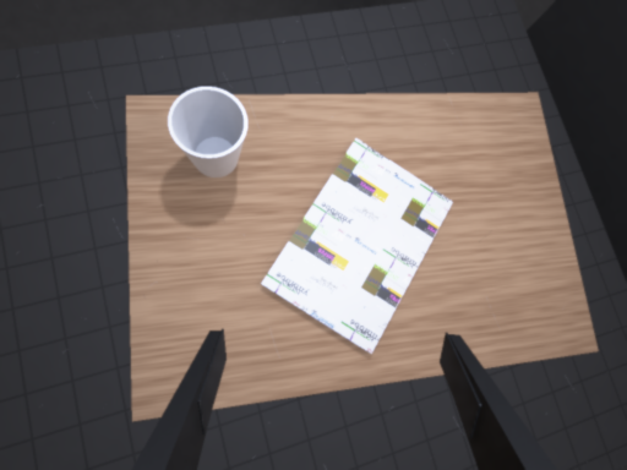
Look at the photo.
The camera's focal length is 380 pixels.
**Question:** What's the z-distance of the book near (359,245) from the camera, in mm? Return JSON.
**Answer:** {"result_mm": 482}

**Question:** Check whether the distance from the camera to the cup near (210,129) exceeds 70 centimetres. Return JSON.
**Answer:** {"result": false}

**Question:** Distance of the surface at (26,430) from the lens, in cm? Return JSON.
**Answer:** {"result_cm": 39.8}

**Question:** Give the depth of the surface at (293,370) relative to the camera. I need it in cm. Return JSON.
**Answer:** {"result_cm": 45.0}

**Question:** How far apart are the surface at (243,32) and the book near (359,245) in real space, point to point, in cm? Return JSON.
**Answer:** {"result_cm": 33.4}

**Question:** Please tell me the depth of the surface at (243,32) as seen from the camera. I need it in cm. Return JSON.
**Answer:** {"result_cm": 52.9}

